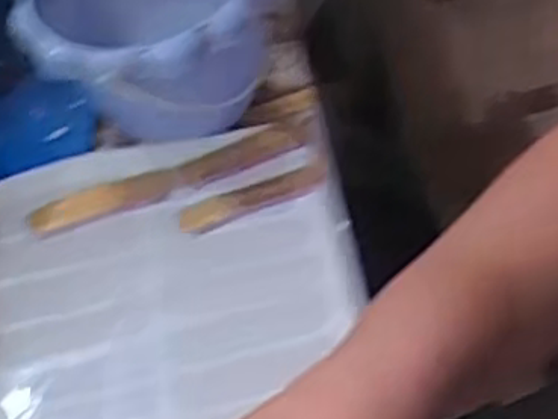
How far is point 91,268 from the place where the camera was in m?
0.585

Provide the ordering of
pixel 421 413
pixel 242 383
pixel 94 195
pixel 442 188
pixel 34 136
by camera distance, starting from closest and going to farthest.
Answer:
pixel 421 413, pixel 242 383, pixel 94 195, pixel 34 136, pixel 442 188

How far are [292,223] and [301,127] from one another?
0.266 ft

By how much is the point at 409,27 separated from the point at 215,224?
57.2 centimetres

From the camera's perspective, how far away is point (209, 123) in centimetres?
61.4

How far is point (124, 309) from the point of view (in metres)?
0.567

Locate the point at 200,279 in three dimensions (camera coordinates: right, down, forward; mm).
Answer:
(-47, 41, 570)

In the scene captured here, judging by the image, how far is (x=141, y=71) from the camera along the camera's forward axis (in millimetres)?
547

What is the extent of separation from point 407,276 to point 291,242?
0.210 meters

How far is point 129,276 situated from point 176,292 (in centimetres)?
3.3

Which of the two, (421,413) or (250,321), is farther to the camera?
(250,321)

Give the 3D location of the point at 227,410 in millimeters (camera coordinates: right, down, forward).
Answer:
(-28, 109, 522)

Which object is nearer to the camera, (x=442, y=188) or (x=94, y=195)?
(x=94, y=195)

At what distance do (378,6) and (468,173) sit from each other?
0.281 m

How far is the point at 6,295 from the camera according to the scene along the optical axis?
0.577m

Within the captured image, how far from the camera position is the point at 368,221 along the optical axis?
3.741ft

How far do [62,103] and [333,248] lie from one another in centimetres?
23.1

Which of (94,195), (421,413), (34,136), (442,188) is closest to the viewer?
(421,413)

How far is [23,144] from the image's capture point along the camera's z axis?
2.263 ft

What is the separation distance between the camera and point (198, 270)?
22.55 inches

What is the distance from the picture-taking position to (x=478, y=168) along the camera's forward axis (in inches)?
39.70

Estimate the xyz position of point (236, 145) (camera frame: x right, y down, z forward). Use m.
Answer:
(-0.028, -0.041, 0.623)

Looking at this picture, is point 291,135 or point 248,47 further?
point 291,135
